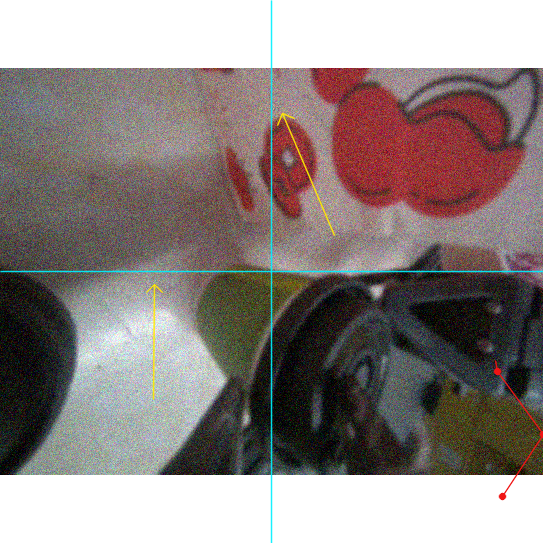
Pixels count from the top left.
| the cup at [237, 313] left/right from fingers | 3 centimeters to the left |
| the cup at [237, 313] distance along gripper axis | 4 centimeters |
